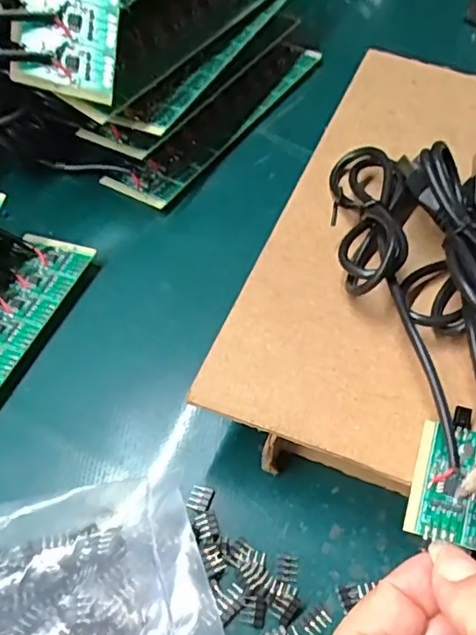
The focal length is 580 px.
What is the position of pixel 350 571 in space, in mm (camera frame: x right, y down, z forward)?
(39, 88, 182)

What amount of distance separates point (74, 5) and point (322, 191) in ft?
0.376

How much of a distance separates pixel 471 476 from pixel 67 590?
0.421ft

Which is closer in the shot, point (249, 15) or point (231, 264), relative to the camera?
point (231, 264)

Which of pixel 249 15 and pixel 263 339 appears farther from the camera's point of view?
pixel 249 15

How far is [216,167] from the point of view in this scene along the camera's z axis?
0.306 meters

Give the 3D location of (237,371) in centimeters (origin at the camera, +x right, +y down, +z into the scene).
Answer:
(0.0, 2.1, 19.5)

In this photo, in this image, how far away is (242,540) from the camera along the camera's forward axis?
0.189 metres

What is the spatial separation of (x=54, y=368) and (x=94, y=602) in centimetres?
10.1

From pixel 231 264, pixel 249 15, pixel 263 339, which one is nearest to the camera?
pixel 263 339

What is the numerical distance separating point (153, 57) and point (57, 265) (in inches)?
4.14

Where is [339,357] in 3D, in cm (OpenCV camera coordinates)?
(3.5, 1.6, 19.7)

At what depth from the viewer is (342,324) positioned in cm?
20.6

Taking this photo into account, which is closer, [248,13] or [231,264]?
[231,264]

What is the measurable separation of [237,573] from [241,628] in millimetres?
18

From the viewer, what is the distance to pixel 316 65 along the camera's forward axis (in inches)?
14.28

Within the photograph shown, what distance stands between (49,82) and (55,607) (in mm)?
201

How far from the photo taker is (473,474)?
0.488 feet

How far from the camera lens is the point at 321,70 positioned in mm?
366

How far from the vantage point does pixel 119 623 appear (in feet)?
0.546

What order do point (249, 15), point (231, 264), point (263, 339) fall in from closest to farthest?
point (263, 339) < point (231, 264) < point (249, 15)

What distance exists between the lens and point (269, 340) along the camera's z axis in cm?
20.2

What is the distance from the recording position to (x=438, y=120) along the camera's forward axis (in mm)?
276
